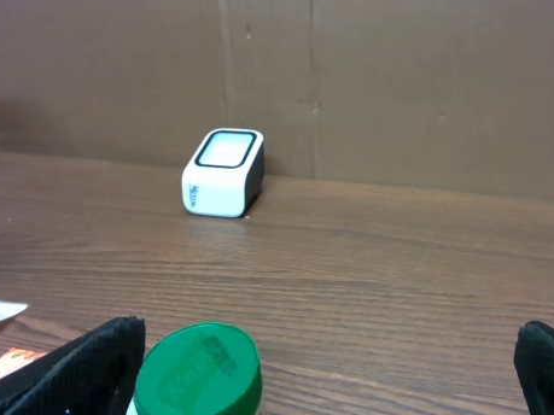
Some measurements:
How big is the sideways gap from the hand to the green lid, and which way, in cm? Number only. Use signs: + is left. +7.1
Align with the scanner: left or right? left
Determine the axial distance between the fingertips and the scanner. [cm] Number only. 40.7
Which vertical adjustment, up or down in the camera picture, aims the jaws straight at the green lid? down
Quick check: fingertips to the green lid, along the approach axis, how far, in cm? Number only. 7.7
